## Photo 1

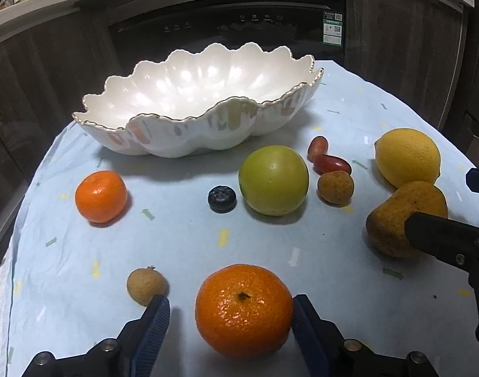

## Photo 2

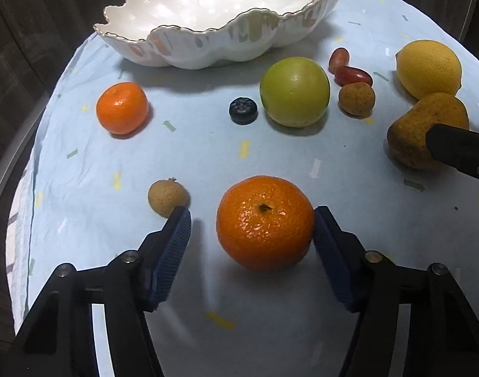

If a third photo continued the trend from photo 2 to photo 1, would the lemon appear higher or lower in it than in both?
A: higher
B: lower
B
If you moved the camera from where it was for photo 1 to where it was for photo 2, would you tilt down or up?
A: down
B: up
A
